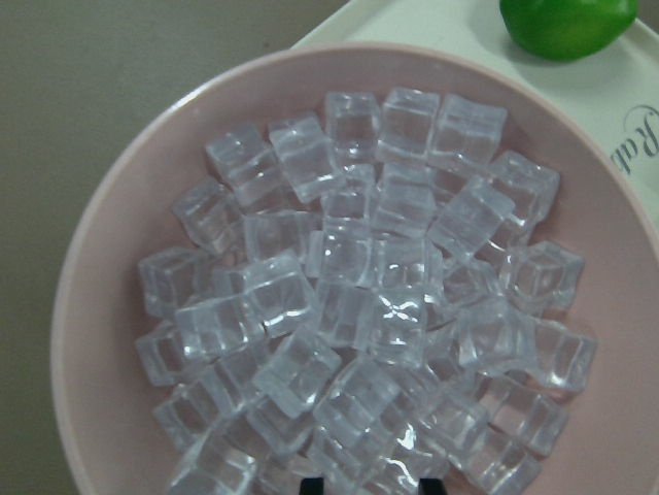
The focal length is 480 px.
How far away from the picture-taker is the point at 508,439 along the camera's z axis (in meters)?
0.19

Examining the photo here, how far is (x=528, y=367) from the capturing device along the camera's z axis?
0.19 m

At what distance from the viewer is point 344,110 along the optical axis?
196mm

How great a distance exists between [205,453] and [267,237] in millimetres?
86

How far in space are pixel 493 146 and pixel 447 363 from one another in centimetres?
8.8

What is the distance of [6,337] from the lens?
0.25 m

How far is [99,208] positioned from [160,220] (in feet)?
0.10

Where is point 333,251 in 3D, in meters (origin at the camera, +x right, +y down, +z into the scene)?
(0.001, 0.002, 0.196)

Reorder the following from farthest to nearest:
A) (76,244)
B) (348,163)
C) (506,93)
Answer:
(348,163), (506,93), (76,244)

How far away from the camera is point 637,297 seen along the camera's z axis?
0.17 metres

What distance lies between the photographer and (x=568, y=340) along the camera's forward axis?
18.9 cm

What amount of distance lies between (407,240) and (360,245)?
0.02 meters

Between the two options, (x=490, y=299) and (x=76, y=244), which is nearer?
(x=76, y=244)

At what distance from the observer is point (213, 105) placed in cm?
18.2

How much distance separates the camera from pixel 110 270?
0.569ft

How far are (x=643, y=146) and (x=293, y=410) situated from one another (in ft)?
0.80

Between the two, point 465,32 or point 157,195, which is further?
point 465,32

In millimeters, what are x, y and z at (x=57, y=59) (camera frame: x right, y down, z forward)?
(-169, -115, 293)

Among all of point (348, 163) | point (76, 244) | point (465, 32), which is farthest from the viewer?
point (465, 32)

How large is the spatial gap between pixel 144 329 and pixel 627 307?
18.4 cm

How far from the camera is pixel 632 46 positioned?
0.947 ft

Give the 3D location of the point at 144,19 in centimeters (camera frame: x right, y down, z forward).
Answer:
(-11.7, -14.3, 30.0)
